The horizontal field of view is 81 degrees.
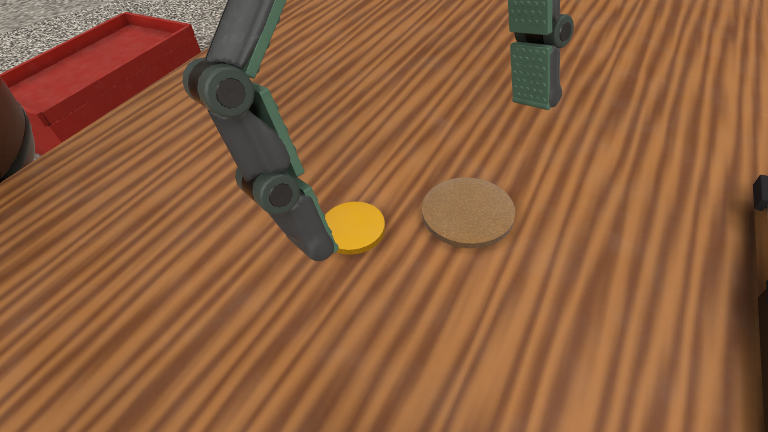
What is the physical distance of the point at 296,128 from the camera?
2.059ft

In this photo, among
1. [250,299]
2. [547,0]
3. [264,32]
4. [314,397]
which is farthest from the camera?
[250,299]

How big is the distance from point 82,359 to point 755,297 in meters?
0.607

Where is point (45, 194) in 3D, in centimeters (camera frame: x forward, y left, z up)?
(56.5, 42.7, 2.7)

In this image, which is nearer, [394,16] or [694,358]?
[694,358]

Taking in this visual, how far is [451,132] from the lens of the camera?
1.962ft

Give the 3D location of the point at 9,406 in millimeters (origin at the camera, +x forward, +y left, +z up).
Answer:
(377, 315, -160)

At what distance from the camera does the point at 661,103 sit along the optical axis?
0.612 metres

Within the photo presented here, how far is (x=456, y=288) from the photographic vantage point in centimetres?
42.9

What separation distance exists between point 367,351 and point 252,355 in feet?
0.334

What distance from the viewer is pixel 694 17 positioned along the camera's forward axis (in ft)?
2.552

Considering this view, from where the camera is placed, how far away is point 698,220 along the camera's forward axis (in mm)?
467

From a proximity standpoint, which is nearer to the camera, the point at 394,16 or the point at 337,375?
the point at 337,375

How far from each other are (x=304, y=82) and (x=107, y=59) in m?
1.993

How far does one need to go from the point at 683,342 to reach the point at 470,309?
177 mm

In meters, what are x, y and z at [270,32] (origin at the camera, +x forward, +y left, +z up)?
(0.140, 0.035, 0.057)

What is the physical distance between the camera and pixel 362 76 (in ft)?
2.343

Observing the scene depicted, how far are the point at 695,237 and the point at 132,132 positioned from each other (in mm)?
720

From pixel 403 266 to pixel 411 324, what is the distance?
0.216 feet

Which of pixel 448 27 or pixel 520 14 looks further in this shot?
pixel 448 27

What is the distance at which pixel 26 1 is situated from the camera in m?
3.523

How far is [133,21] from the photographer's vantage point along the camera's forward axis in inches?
95.86

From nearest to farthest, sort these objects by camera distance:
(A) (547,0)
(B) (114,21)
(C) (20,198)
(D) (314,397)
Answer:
1. (A) (547,0)
2. (D) (314,397)
3. (C) (20,198)
4. (B) (114,21)
